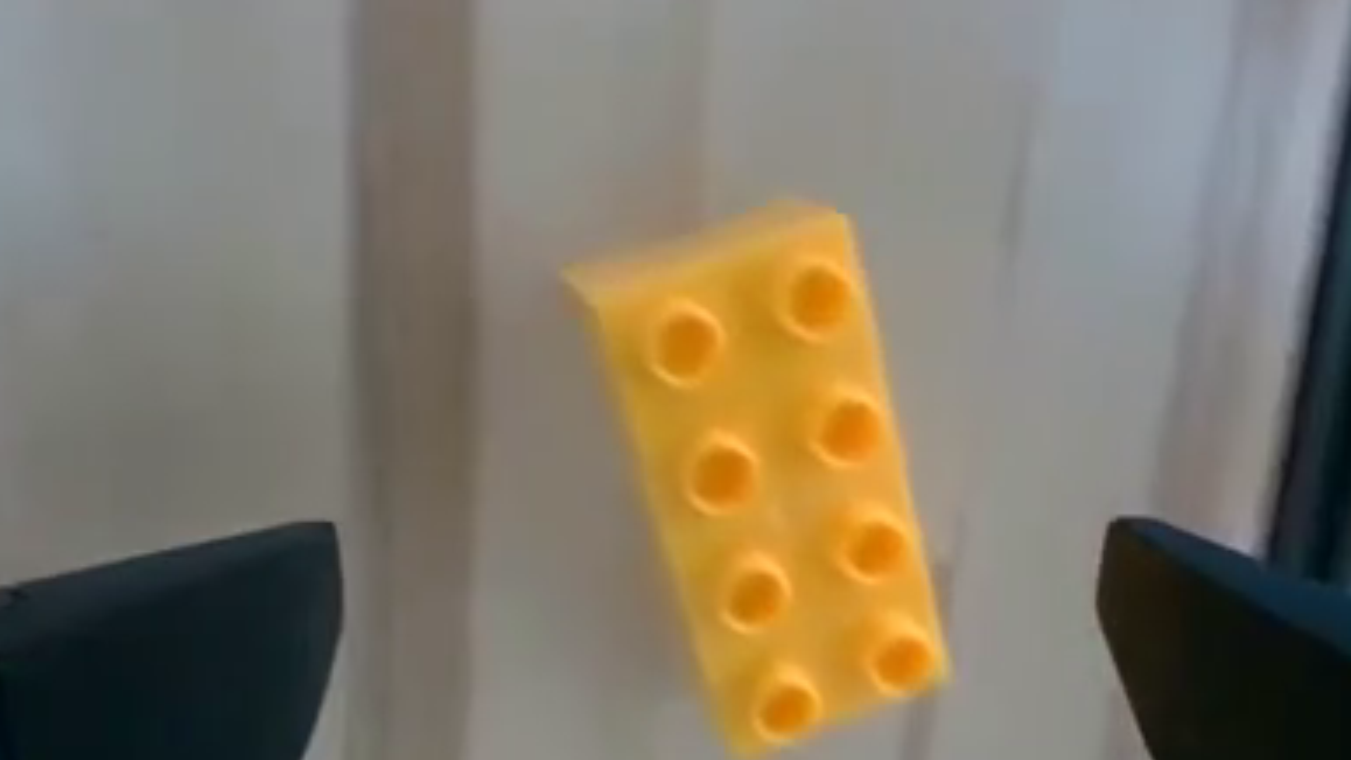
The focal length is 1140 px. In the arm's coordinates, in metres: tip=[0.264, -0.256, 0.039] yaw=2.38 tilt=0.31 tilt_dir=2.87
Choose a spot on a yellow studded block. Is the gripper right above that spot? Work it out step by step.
Yellow studded block: pixel (761, 481)
Spot straight below the gripper: (664, 510)
Error right in the image: about 0.011 m
Error up in the image: about 0.003 m
Image right, in the arm's axes = (cos(yaw), sin(yaw)) = (cos(2.38), sin(2.38)) = (-0.724, 0.690)
Image up, in the arm's axes = (-sin(yaw), cos(yaw)) = (-0.690, -0.724)
Move = error right * image right + error up * image up = 0.011 * (-0.724, 0.690) + 0.003 * (-0.690, -0.724) = (-0.010, 0.005) m
New position = tip + move = (0.264, -0.256) + (-0.010, 0.005) = (0.254, -0.251) m
Distance to move = sqrt((-0.010)^2 + 0.005^2) = 0.011 m
Lined up (within 0.02 m)? 0.011 < 0.02, so yes
